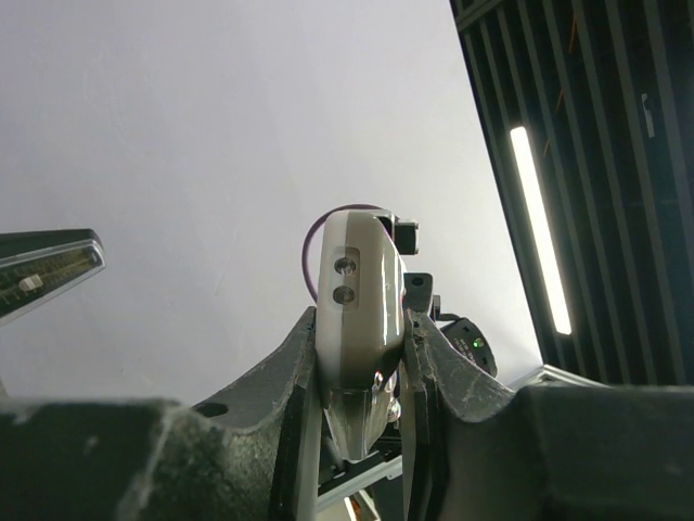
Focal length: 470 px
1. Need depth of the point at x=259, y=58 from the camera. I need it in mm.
805 mm.
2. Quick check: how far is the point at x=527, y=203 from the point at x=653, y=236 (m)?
0.751 m.
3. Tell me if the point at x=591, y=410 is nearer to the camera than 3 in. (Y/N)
Y.
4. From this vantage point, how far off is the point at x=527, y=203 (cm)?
274.4 cm.
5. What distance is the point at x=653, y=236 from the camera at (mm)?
2138 mm.
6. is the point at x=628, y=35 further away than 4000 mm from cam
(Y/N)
N.
